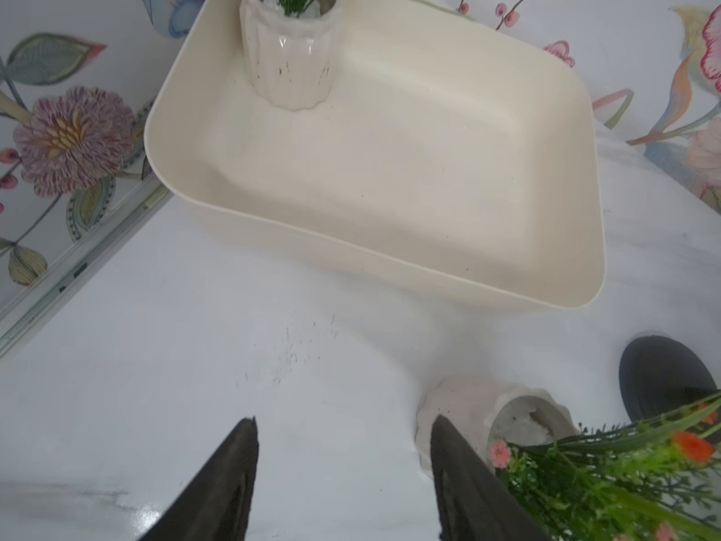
How far off is the black round-based stand @ (666, 378) from whoever took this picture?

30.5 cm

How far off is the pink-flowered potted gypsophila @ (621, 483) from whoever took this picture?

14.0 cm

Before grasping the pink-flowered potted gypsophila @ (621, 483), what lateral and vertical alignment move is needed?

right by 12.8 cm, down by 6.0 cm

Gripper needs to go left or right to reach the black round-based stand @ (666, 378)?

right

